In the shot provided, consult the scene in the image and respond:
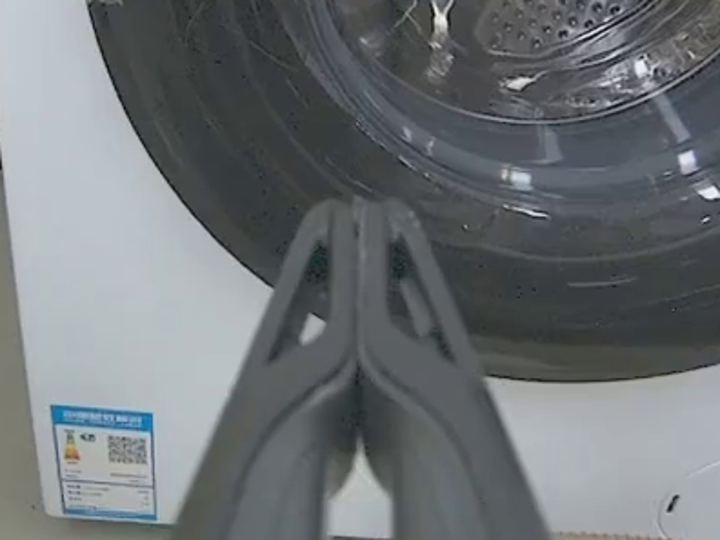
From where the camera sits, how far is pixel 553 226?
0.515 m

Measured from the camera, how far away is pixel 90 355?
58.5 centimetres

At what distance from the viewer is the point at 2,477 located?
749 mm

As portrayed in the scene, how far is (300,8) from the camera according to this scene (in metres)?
0.463

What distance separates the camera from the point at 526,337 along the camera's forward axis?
523 mm

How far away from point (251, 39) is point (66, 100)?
0.362 feet

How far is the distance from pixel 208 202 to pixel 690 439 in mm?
369

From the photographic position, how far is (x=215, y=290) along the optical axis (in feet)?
1.809

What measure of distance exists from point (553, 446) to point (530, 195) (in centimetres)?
19.3

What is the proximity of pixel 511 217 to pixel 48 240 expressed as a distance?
0.273m

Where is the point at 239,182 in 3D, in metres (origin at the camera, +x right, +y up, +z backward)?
(-0.064, 0.046, -0.472)

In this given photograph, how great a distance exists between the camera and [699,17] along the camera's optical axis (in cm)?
48.9

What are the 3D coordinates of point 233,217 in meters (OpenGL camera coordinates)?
(-0.068, 0.028, -0.482)

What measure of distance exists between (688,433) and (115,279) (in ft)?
1.282

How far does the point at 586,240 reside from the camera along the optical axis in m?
0.511

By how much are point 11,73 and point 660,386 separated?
0.439m

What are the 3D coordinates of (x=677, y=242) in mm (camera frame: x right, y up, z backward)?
(179, 15, -503)

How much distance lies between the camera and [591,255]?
509 millimetres
